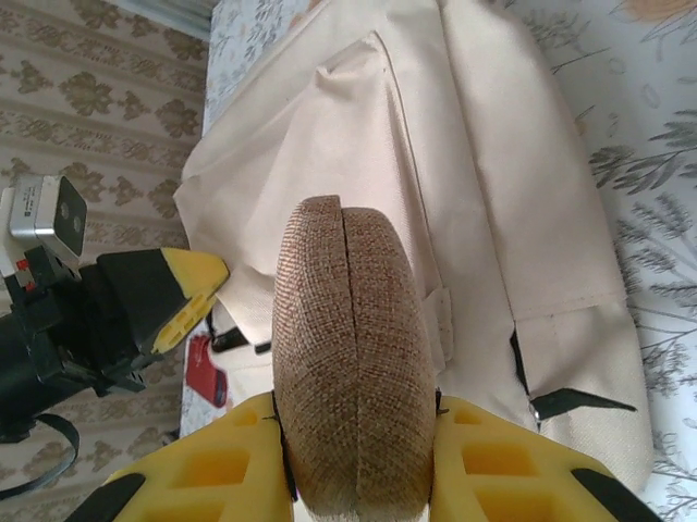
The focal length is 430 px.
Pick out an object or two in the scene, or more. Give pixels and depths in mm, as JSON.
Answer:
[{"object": "pencil case", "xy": [349, 359], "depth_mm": 72}, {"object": "backpack", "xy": [490, 196], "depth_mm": 206}]

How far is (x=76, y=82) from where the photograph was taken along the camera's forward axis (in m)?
0.642

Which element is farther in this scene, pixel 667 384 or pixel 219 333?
pixel 219 333

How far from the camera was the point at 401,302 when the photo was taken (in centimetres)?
7.8

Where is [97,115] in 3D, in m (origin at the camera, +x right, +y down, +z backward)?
(-0.399, -0.227, -0.660)

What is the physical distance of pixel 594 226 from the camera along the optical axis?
0.186m

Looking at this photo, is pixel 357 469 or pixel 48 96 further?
pixel 48 96

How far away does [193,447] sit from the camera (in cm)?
7.1

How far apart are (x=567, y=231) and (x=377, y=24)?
0.483 ft

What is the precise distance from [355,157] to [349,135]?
0.047ft

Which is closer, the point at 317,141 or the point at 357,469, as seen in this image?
the point at 357,469

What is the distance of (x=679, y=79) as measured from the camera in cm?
18.5

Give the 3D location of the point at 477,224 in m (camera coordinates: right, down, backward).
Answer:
(0.060, -0.017, -0.203)

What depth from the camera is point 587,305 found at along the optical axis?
18.0 cm

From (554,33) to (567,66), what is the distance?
23mm

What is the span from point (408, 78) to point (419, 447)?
19.1cm

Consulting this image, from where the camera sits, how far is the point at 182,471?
0.065 meters

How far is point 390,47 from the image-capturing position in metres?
0.223
